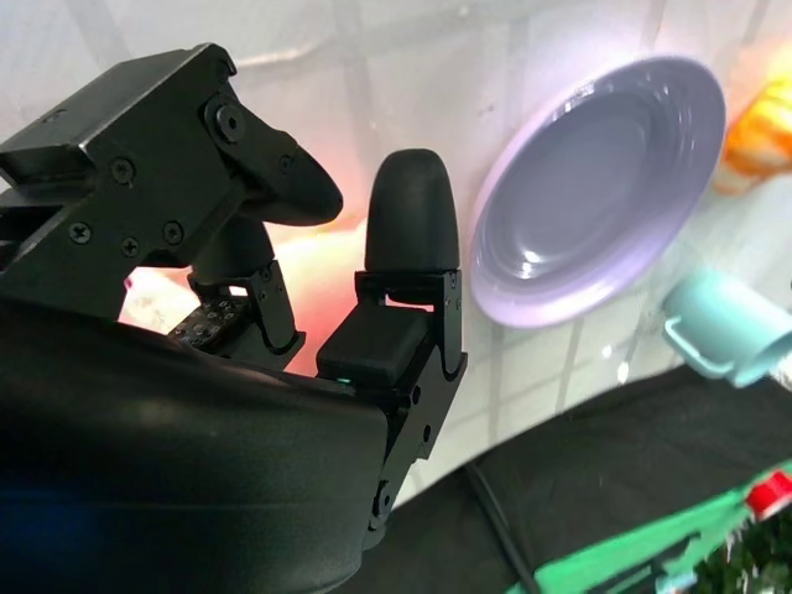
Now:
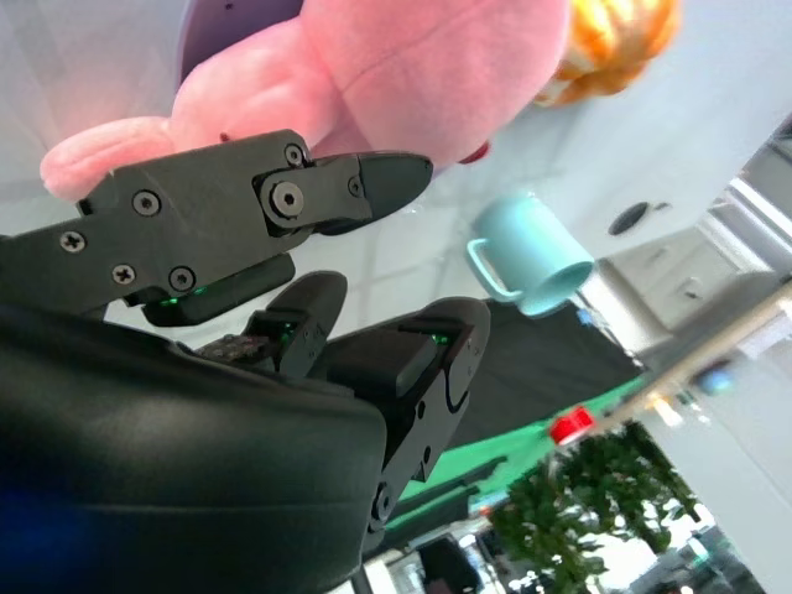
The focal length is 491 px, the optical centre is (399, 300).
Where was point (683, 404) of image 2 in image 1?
out of view
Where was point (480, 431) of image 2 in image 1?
[671, 504]
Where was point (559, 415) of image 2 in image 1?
[756, 481]
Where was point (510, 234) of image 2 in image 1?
[706, 310]
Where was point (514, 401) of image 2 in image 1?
[700, 469]
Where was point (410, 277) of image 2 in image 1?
[602, 360]
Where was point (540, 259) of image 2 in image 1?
[745, 330]
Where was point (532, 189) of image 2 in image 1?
[714, 263]
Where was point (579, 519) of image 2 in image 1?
out of view
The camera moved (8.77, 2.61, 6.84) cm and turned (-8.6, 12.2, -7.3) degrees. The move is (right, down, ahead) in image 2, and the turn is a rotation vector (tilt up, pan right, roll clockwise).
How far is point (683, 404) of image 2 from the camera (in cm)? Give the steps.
Same point in image 1: out of view, so can't triangulate
Depth by eye ≈ 224.4 cm
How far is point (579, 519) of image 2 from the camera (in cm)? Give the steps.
Same point in image 1: out of view, so can't triangulate
Depth by eye ≈ 364.4 cm
